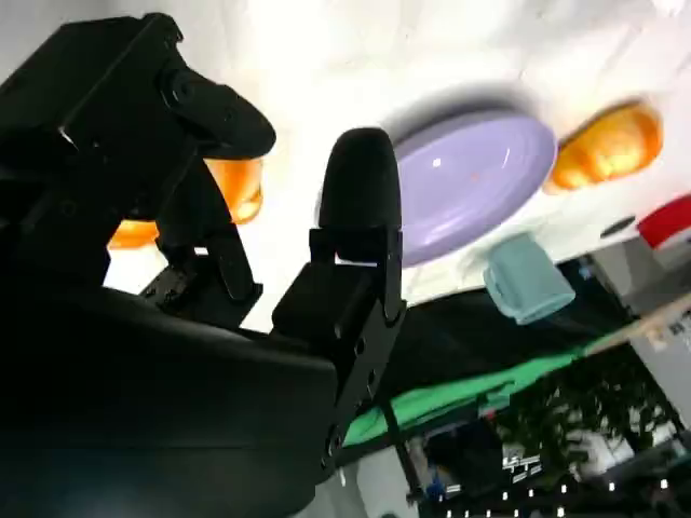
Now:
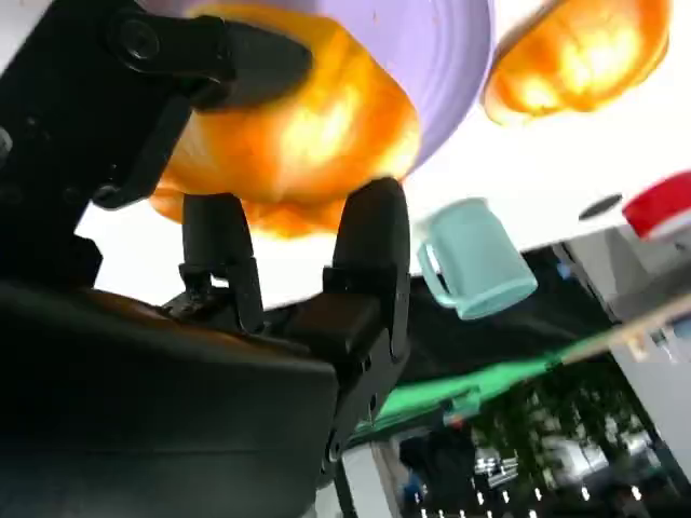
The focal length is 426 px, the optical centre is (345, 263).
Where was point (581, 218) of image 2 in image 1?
[602, 236]
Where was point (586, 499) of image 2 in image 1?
[612, 491]
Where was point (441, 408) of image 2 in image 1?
[475, 401]
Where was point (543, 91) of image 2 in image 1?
[582, 177]
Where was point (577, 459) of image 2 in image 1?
[601, 451]
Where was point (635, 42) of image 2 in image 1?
[640, 151]
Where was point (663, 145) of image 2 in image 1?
[666, 182]
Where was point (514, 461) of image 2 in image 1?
[537, 458]
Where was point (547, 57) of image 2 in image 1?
[585, 160]
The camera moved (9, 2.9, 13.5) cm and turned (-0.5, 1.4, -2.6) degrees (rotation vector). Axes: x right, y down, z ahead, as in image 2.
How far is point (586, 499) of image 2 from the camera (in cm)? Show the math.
Match in image 1: (612, 491)
Lens distortion: small
Without the rotation = (612, 491) rotated by (0.5, -1.4, 2.6) degrees = (586, 494)
Parallax in y = 494 - 499 = -5 px, too small to triangulate
Depth by eye ≈ 372.8 cm
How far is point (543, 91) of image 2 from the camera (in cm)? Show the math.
Match in image 1: (582, 177)
Lens distortion: small
Without the rotation = (582, 177) rotated by (0.5, -1.4, 2.6) degrees = (573, 185)
Parallax in y = 185 - 91 = 94 px
Pixels from centre = 185 - 263 = -78 px
Depth = (focal length × move down - pixels from centre × move ahead) / parallax = (426 × 2.9 - (-78) × 13.5) / 94 = (1235.4 - (-1053)) / 94 = 2288.4 / 94 = 24.3 cm
